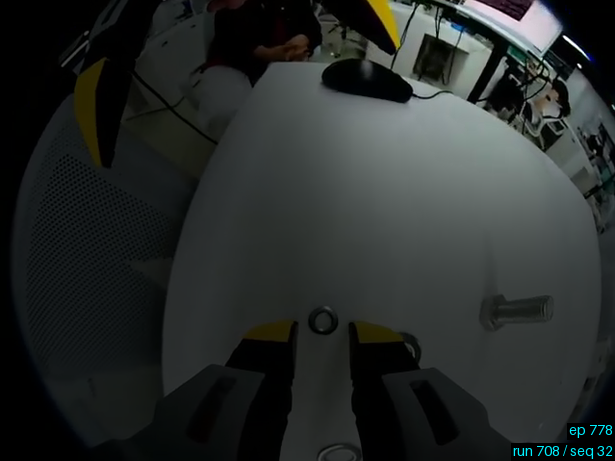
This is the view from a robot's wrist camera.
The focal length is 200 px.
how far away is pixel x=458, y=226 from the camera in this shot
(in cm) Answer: 13.8 cm.
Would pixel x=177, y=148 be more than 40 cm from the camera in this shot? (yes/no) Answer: Yes
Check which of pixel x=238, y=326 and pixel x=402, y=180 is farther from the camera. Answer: Pixel x=402, y=180 is the more distant one.
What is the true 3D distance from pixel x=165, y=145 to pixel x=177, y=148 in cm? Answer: Somewhere around 15.8 cm.
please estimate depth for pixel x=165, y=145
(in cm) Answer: Pixel x=165, y=145 sits about 96.2 cm away.
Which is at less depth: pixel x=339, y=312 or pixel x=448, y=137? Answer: The closer one is pixel x=339, y=312.
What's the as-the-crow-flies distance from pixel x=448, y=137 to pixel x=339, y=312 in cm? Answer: Estimated: 21.5 cm.
